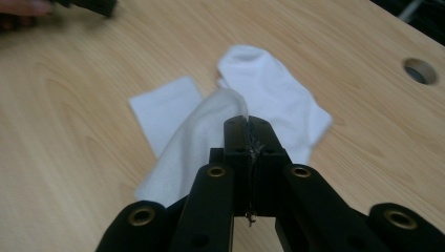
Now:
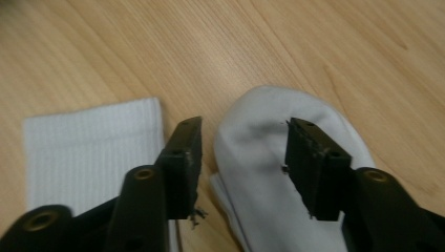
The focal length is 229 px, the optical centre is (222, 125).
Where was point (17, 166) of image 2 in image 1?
[112, 89]
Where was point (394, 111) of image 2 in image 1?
[294, 68]
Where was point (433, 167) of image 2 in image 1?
[315, 90]
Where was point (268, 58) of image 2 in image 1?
[231, 46]
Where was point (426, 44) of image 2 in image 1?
[309, 41]
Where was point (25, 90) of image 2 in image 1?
[113, 59]
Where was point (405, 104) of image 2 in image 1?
[300, 65]
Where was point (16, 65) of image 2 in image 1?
[108, 49]
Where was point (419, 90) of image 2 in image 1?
[306, 59]
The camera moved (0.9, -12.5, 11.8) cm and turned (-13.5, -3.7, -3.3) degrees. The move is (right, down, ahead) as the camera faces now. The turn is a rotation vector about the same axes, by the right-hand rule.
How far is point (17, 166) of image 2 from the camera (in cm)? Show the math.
Same point in image 1: (112, 89)
Lens distortion: small
Corrected for the turn = (112, 89) rotated by (13.5, 3.7, 3.3) degrees = (127, 26)
Disparity in y = 26 - 166 = -140 px
Pixels from centre = 26 - 125 = -99 px
Depth = (focal length * move down - pixels from centre * move ahead) / disparity = (229 * (-12.5) - (-99) * 11.8) / (-140) = (-2862.5 - (-1168.2)) / (-140) = -1694.3 / (-140) = 12.1 cm
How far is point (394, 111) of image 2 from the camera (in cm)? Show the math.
Same point in image 1: (294, 68)
Lens distortion: small
Corrected for the turn = (294, 68) rotated by (13.5, 3.7, 3.3) degrees = (324, 9)
Disparity in y = 9 - 111 = -102 px
Pixels from centre = 9 - 125 = -116 px
Depth = (focal length * move down - pixels from centre * move ahead) / disparity = (229 * (-12.5) - (-116) * 11.8) / (-102) = (-2862.5 - (-1368.8)) / (-102) = -1493.7 / (-102) = 14.6 cm
